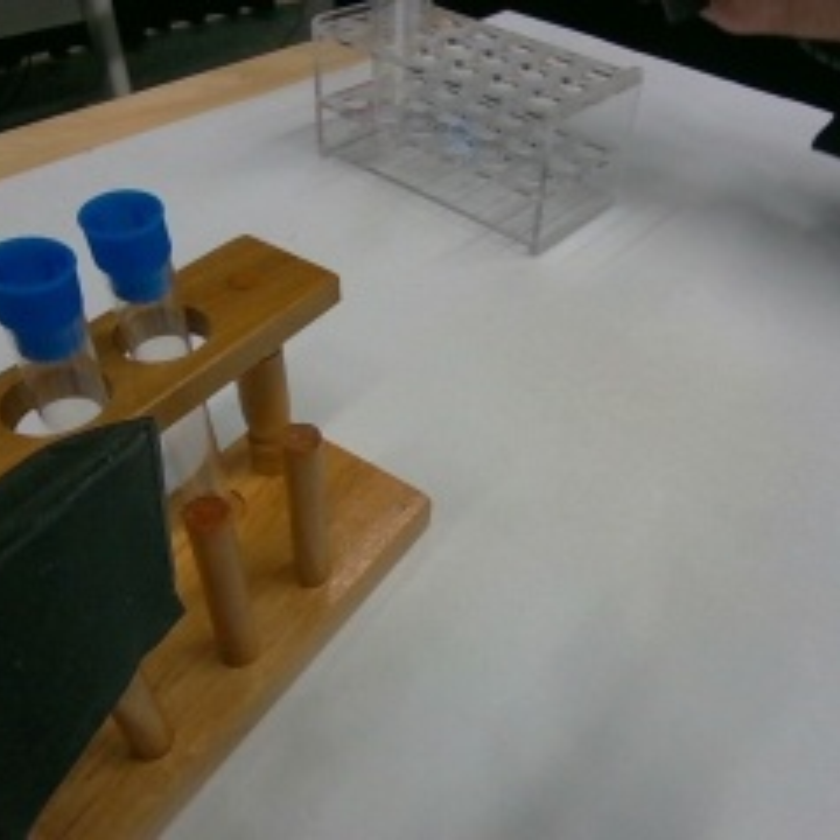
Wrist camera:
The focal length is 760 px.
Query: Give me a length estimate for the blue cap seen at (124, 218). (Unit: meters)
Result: 0.022 meters
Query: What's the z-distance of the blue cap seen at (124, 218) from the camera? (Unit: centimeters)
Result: 15.5 centimeters
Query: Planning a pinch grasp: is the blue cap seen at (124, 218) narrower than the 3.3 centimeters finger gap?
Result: yes
